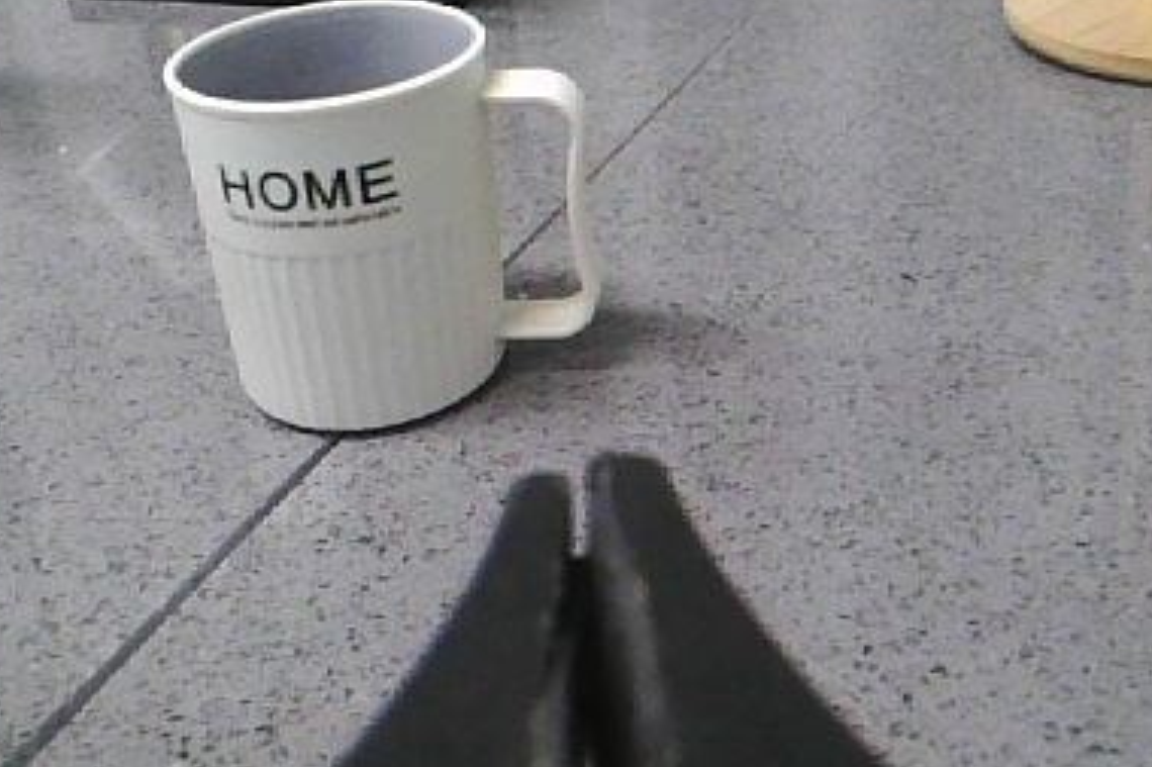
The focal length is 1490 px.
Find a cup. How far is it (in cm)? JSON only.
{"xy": [331, 119], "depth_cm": 35.4}
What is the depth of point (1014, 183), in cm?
50.6
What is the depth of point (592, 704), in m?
0.092
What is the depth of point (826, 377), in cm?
40.7
